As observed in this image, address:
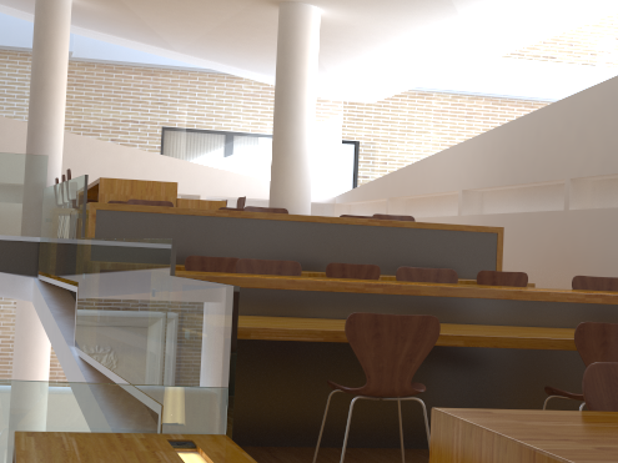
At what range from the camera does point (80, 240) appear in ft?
25.6

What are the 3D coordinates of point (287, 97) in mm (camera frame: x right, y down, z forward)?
(-216, -1346, 11120)

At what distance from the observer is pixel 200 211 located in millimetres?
8022

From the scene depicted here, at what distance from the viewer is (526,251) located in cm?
992

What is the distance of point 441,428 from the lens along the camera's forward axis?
2.20m

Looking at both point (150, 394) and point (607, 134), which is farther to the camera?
point (607, 134)

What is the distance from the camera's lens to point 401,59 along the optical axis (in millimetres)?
13003

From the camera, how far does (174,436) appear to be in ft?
13.0

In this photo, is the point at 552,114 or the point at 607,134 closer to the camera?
the point at 607,134

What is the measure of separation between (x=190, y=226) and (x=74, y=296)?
2.02 m

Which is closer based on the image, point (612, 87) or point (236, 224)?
point (236, 224)

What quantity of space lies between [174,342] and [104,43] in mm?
10747

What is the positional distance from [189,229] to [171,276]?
116 inches

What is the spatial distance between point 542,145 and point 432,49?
9.52ft

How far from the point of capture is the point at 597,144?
29.0ft

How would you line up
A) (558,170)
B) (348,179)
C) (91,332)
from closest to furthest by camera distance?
(91,332)
(558,170)
(348,179)

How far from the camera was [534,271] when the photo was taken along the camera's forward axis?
384 inches

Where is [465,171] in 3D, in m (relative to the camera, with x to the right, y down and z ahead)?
(1.57, -0.61, 11.30)

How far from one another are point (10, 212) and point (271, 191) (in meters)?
2.63

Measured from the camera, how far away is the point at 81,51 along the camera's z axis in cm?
1493

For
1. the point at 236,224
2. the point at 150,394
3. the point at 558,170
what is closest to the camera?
the point at 150,394

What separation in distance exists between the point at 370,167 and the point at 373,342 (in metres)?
10.4

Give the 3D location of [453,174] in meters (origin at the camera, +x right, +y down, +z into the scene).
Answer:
(1.50, -0.60, 11.58)
